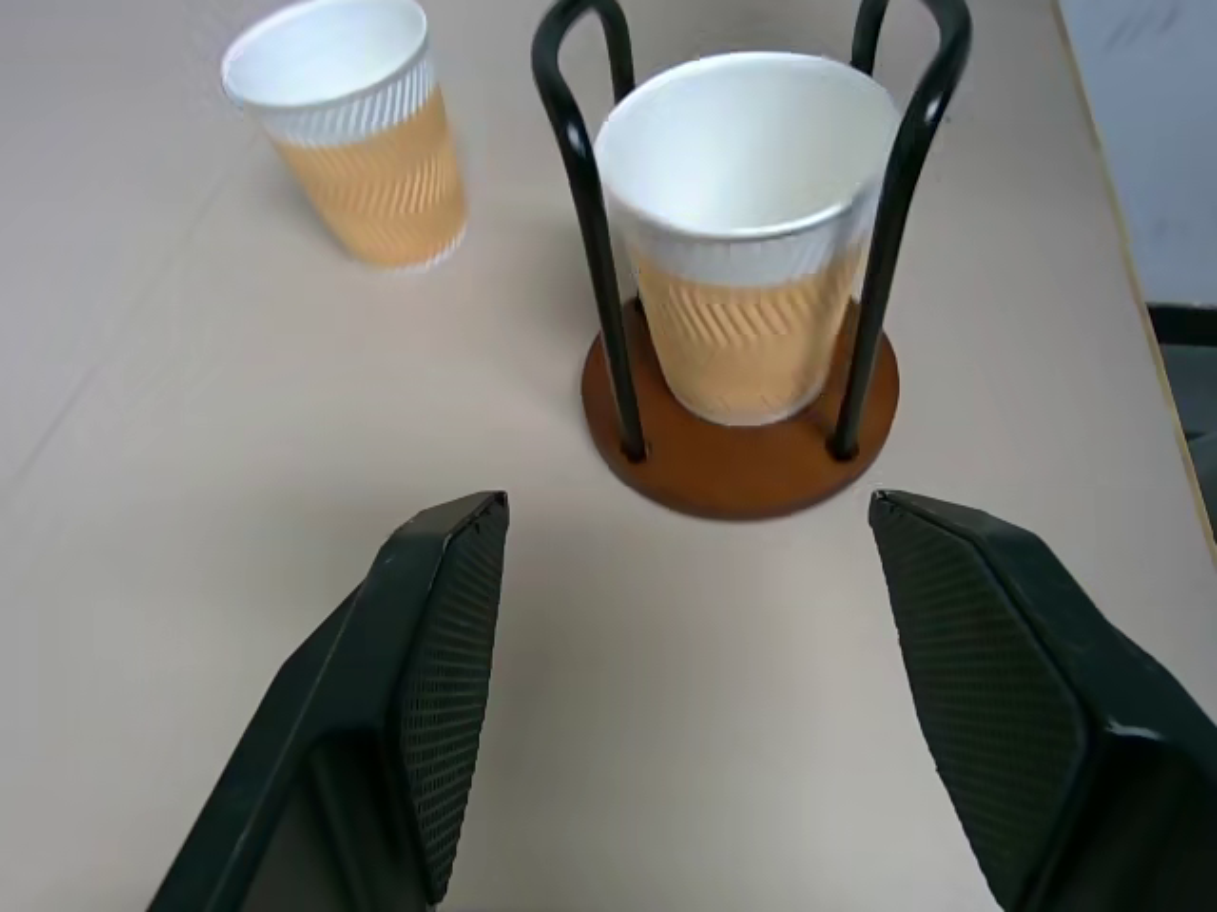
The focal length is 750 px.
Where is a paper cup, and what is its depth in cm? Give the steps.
Position in the image: (383, 198)
Edge pixels: (279, 153), (446, 116)
Size in the image = sqrt((446 - 279)^2 + (153 - 116)^2) = 171 px
Physical size ≈ 6.0 cm
Depth = focal length * physical size / size in the image = 750 * 6.0 / 171 = 26.3 cm
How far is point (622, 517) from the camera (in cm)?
23.8
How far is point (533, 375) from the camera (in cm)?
27.1
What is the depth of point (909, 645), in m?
0.09
